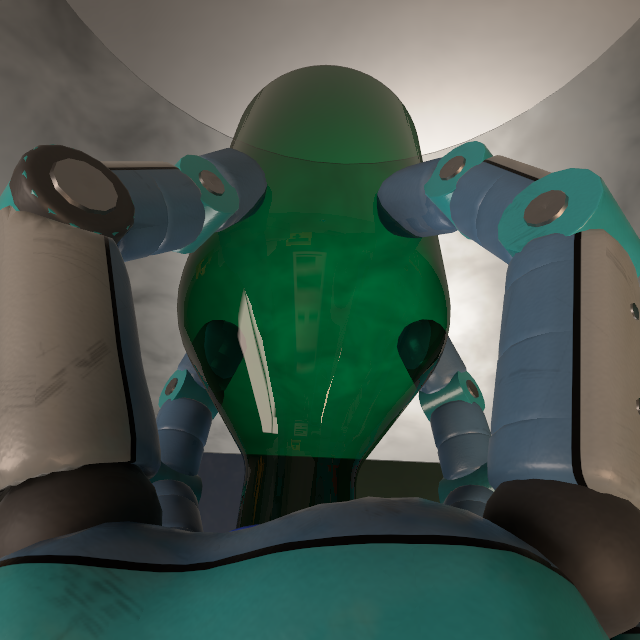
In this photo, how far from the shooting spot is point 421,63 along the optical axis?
224mm

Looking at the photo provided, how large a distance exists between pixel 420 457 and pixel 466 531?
0.610 meters

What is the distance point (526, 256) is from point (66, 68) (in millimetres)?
321

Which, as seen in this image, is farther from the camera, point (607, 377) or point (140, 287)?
point (140, 287)

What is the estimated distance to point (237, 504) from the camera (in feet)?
4.582

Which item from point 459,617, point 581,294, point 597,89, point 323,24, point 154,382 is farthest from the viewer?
point 154,382

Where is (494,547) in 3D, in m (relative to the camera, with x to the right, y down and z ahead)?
(0.012, 0.016, 0.033)

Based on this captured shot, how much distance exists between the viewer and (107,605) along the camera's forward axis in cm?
3.5

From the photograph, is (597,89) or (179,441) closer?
(179,441)

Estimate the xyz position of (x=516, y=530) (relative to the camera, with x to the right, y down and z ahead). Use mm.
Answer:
(19, 20, 46)

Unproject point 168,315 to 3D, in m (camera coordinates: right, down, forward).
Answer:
(-0.140, -0.004, 0.440)

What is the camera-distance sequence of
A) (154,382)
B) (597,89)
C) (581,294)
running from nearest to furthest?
(581,294) < (597,89) < (154,382)

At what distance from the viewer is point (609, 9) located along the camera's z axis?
0.205 meters

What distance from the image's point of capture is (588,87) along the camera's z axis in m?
0.281

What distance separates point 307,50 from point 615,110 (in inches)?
7.78

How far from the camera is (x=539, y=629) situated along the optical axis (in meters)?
0.030

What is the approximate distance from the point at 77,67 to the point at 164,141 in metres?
0.062

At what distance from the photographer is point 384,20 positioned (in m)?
0.212

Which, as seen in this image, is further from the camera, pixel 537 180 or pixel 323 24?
pixel 323 24

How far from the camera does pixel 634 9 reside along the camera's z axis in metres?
0.205

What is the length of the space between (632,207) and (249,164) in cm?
33.7

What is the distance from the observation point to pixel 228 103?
242 mm

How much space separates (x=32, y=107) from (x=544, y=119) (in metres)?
0.324
